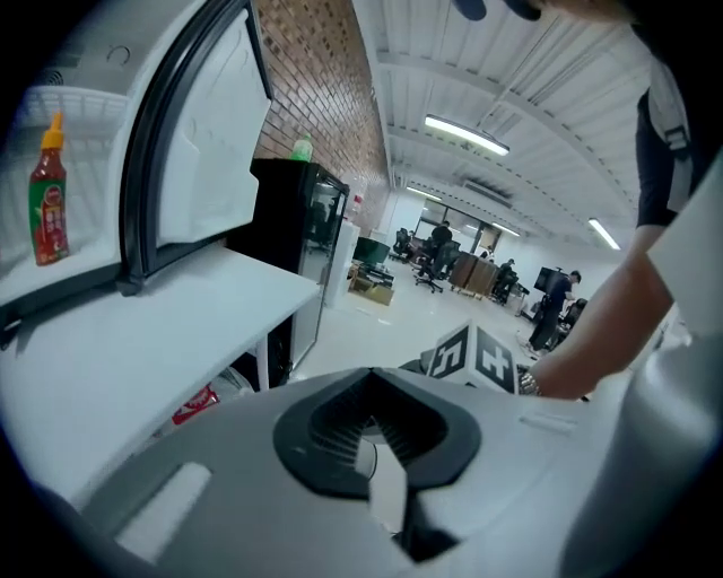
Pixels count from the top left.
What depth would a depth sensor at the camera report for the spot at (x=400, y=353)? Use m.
1.38

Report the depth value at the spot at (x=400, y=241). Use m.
4.81

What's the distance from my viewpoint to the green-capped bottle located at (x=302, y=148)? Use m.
0.65

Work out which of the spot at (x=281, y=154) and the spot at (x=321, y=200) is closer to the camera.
spot at (x=321, y=200)

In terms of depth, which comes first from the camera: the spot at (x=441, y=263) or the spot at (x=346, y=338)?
spot at (x=346, y=338)

